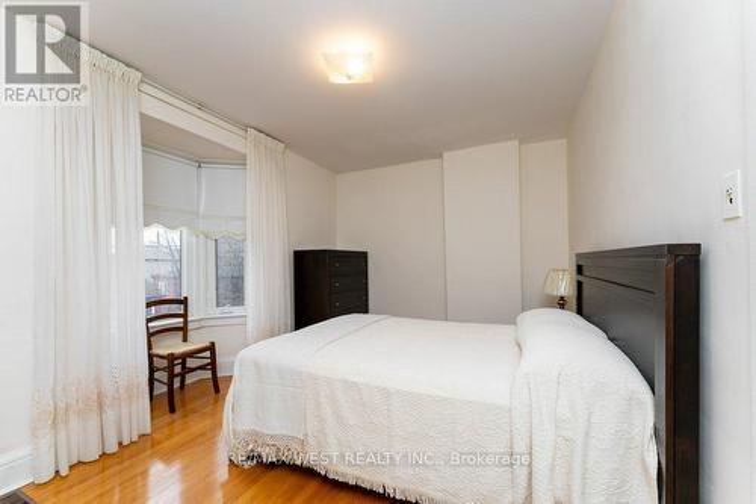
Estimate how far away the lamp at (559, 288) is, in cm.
313.6
